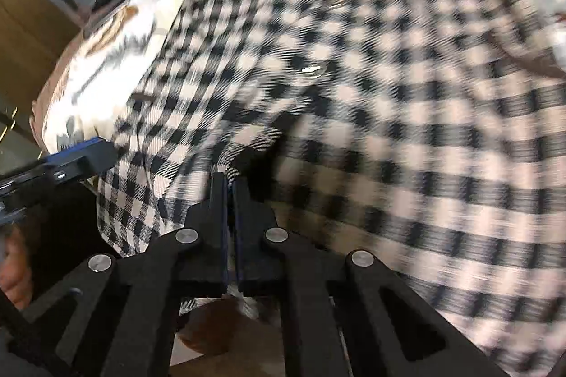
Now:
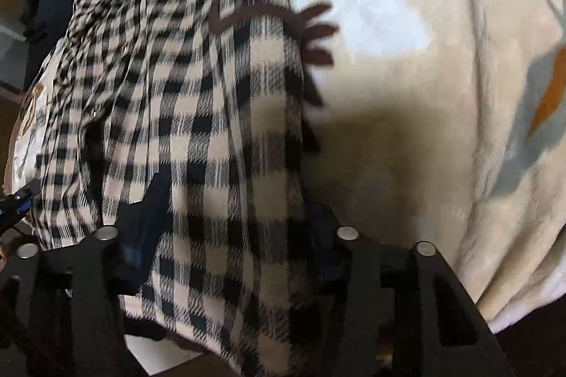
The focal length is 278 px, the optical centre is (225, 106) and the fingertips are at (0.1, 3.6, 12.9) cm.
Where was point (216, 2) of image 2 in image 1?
[494, 31]
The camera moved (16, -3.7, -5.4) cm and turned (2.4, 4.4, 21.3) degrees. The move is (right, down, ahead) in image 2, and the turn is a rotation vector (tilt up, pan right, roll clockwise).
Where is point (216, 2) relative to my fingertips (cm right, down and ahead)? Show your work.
Match in image 1: (494, 31)
Lens distortion: too large to triangulate
Depth ≈ 19.0 cm
Right of the camera ≈ -0.6 cm
Down from the camera ≈ -7.5 cm
From the fingertips = (right, down, depth) - fingertips = (-0.6, -7.5, 19.0) - (0.1, 3.6, 12.9) = (-0.7, -11.1, 6.1) cm
Would closing now pinch that exact spot? no
